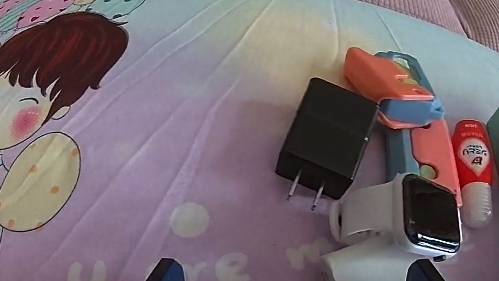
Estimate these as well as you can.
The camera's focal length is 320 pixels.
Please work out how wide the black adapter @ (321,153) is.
1.5 inches
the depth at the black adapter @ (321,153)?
5.9 inches
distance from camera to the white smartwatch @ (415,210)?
4.8 inches
